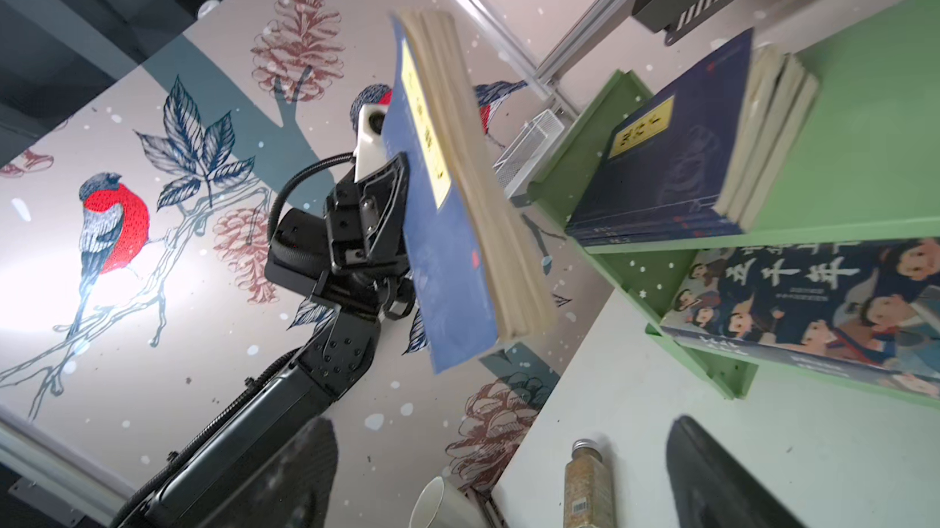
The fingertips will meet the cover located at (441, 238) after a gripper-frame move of 32 mm to the left, 24 mm down and 132 mm forward.
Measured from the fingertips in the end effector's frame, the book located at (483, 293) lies 7 mm to the left, 24 mm down and 84 mm forward.
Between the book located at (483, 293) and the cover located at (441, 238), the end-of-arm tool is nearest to the book.
